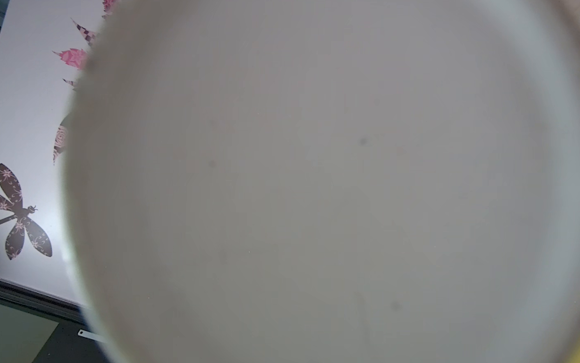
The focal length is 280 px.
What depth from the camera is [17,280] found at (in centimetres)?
71.4

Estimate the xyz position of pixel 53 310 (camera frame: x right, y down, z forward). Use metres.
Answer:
(-0.541, 0.280, 0.701)

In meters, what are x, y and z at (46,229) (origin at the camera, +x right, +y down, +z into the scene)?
(-0.554, 0.106, 0.702)

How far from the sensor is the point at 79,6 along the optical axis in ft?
2.124

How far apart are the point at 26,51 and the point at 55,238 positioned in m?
0.387

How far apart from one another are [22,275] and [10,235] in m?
0.092

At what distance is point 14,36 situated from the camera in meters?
0.654

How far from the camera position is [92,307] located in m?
0.059

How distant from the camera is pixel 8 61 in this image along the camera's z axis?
25.98 inches

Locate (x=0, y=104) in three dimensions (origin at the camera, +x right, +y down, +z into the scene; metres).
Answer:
(-0.620, -0.155, 0.670)

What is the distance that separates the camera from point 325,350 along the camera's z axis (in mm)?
83

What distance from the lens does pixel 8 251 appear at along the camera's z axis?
0.707 meters

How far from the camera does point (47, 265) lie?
0.712m

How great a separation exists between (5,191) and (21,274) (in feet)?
0.605

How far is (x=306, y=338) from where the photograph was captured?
2.31 inches
